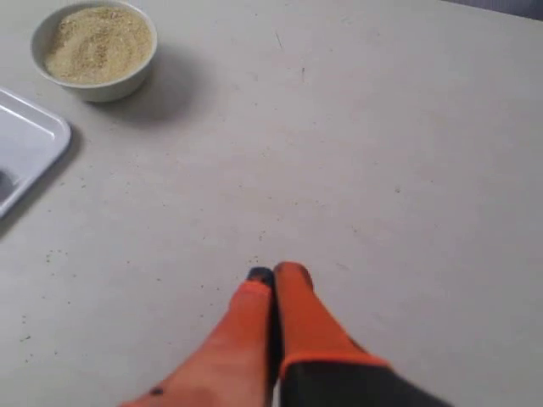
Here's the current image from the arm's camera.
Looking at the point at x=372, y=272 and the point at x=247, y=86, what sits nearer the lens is the point at x=372, y=272.
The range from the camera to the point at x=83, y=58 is 0.430 m.
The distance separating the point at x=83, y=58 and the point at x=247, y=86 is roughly 0.173 m.
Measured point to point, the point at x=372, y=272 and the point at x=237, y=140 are 0.192 m apart.
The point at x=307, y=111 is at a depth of 0.471 m.
